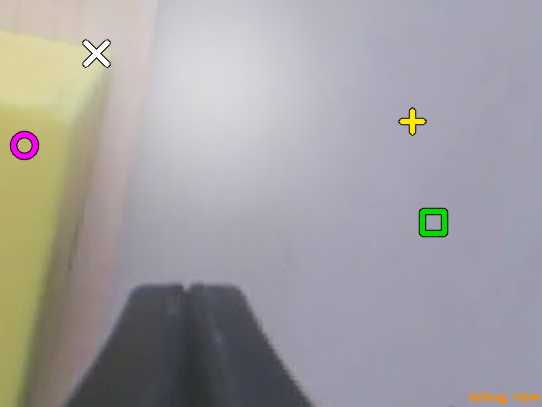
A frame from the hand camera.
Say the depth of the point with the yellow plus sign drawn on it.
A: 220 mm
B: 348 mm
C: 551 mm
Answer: A
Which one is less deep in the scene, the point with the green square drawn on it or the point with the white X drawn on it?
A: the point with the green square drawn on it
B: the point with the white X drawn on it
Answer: B
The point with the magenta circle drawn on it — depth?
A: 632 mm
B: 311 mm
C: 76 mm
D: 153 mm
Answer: C
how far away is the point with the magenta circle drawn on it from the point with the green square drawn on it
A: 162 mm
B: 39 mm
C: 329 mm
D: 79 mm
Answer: A
